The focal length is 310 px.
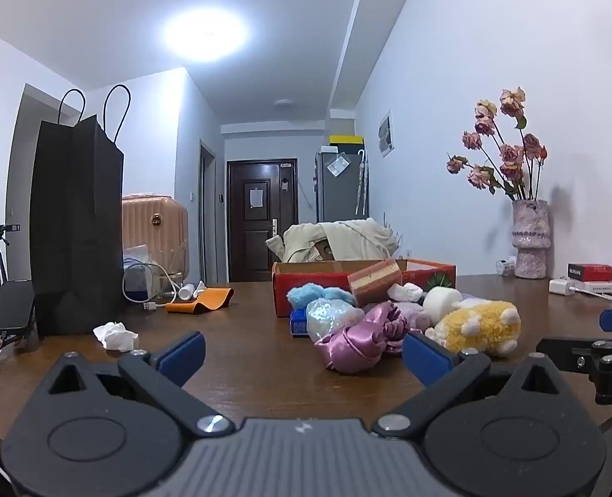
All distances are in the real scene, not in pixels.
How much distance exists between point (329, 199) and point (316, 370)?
121.09 inches

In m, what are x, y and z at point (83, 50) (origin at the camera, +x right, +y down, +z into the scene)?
(-2.107, -1.912, 1.904)

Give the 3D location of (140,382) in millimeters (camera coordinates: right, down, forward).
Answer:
(-46, 37, 71)

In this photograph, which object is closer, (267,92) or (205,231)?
(267,92)

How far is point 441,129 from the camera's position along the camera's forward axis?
1.476 metres

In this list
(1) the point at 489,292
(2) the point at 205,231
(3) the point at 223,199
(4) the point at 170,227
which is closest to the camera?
(1) the point at 489,292

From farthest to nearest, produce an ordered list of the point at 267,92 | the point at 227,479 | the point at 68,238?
1. the point at 267,92
2. the point at 68,238
3. the point at 227,479

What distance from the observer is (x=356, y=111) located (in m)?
3.586

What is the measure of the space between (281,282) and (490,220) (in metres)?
1.011

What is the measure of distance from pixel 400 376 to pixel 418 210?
1.799 metres

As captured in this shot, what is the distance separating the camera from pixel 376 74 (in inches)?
101.80

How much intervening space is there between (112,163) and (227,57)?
2860 millimetres

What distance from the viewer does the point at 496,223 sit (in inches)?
41.52

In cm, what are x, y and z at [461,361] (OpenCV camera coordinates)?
(5.4, 3.9, 9.2)

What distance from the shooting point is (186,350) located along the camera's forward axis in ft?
0.377

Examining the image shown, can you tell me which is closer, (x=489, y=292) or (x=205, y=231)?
(x=489, y=292)

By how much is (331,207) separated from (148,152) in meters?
2.000

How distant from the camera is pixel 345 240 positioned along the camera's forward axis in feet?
4.543

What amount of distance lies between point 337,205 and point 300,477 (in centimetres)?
330.0

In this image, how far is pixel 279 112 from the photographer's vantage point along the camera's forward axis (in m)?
4.216

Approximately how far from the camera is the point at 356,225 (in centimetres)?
141.0

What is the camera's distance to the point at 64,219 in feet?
1.114

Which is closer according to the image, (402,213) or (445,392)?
(445,392)
